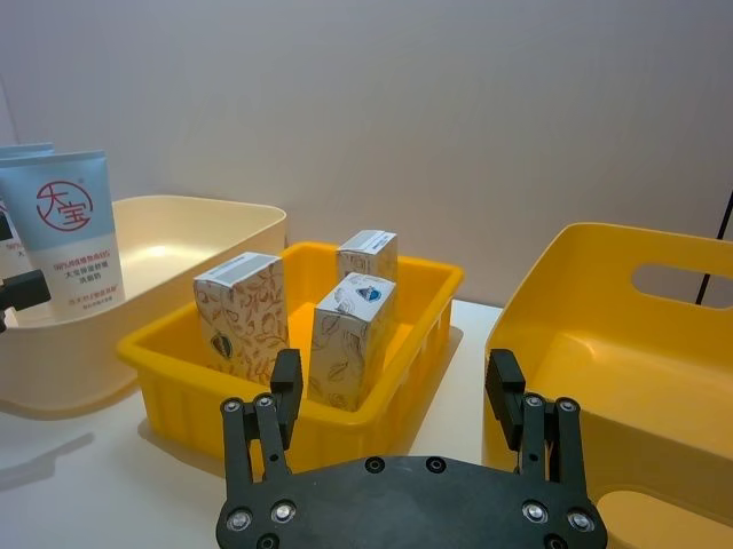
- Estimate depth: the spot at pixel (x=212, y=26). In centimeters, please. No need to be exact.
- About 52 centimeters
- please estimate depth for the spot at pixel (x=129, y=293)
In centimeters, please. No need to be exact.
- About 52 centimeters
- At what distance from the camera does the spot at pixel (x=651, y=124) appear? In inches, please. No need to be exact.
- About 16 inches
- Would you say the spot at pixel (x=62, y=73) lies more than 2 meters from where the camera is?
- No
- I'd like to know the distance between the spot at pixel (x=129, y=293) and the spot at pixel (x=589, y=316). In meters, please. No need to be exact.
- About 0.50 meters
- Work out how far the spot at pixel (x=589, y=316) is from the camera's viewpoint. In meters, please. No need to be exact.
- About 0.43 meters
